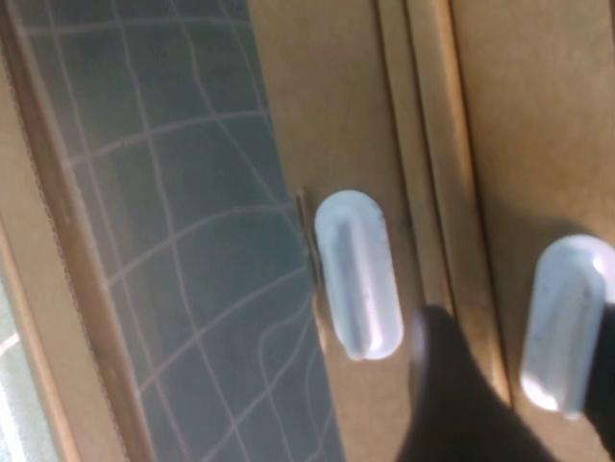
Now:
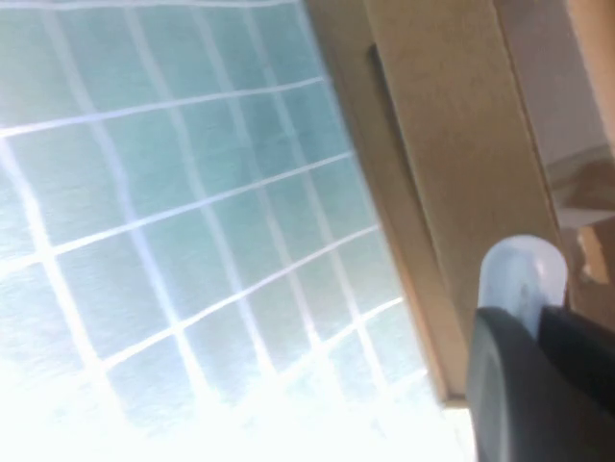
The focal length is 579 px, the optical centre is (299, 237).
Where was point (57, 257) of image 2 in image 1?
out of view
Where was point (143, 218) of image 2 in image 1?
out of view
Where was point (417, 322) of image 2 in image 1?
out of view
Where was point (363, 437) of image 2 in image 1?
out of view
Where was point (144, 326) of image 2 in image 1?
out of view
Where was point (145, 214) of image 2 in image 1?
out of view
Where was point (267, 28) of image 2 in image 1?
out of view
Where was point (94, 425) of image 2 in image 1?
out of view
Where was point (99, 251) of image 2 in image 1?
out of view
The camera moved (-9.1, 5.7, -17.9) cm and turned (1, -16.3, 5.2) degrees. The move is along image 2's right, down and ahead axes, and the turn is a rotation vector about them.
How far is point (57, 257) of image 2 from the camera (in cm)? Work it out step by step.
Match in image 1: out of view, so can't triangulate
Estimated depth ≈ 22.9 cm
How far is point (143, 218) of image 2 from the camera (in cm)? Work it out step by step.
Match in image 1: out of view, so can't triangulate
Estimated depth ≈ 26.0 cm
